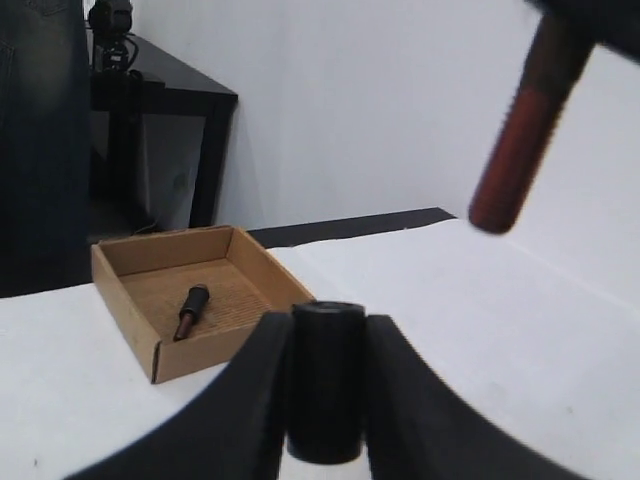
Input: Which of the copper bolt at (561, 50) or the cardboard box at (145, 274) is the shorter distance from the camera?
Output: copper bolt
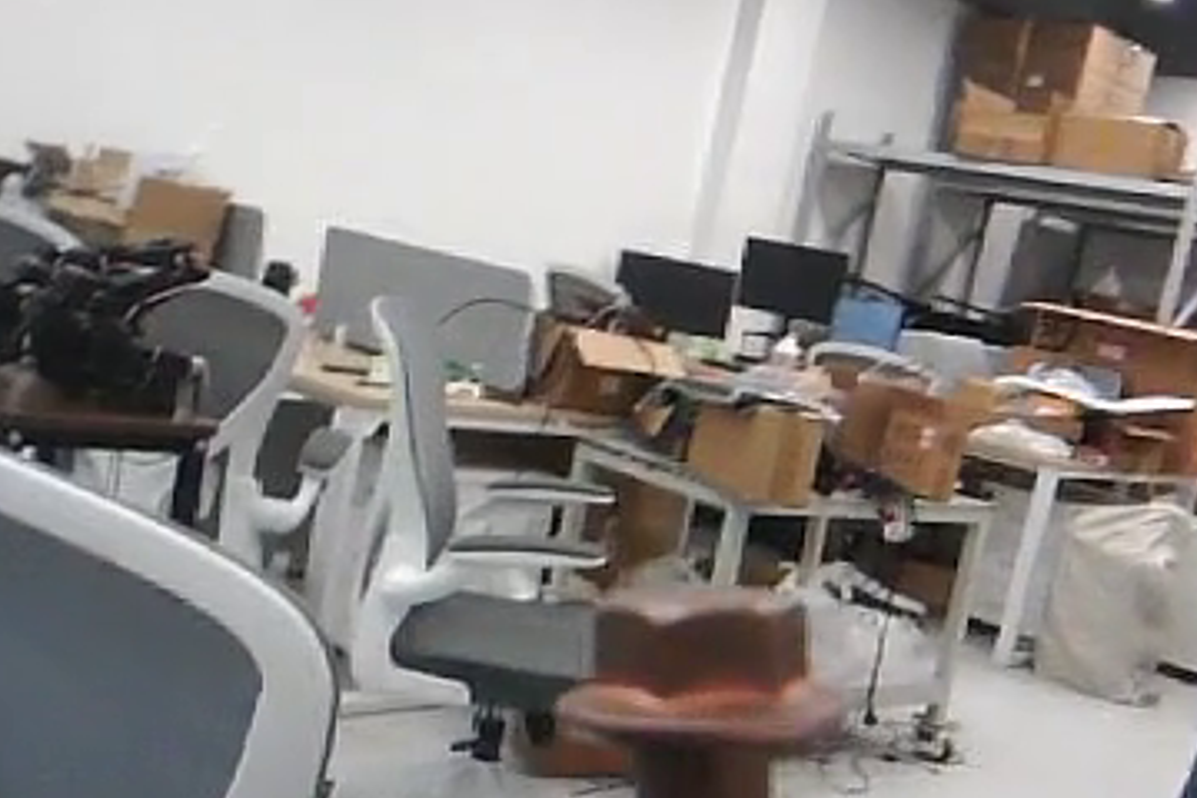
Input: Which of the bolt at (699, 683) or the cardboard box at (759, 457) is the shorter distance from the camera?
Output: bolt
